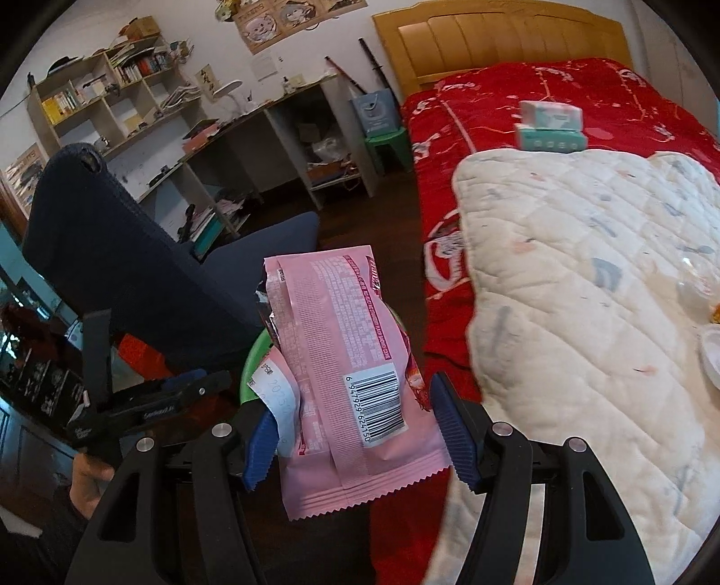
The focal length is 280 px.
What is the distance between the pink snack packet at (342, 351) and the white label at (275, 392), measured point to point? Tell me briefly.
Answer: 3.1 cm
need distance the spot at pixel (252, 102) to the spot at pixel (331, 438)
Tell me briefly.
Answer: It comes to 215.2 cm.
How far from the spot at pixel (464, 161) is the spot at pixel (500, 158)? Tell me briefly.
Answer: Just about 8.8 cm.
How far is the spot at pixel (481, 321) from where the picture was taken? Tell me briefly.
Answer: Depth: 25.3 cm.
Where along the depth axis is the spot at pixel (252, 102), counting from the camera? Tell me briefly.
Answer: It's roughly 146.1 cm from the lens.
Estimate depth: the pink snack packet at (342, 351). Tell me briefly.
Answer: 10.6 cm.
